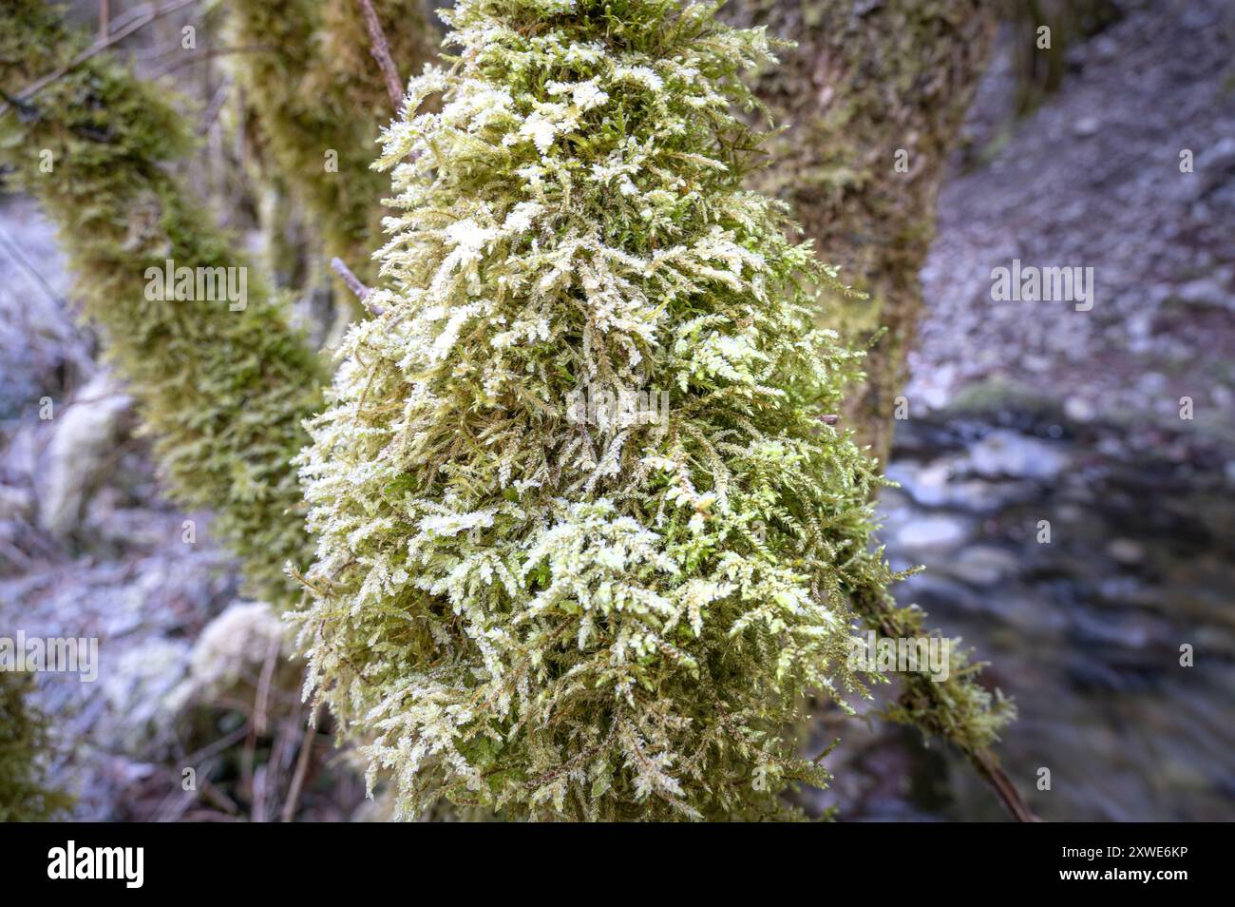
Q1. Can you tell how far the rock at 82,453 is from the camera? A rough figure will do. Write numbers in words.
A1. Five feet

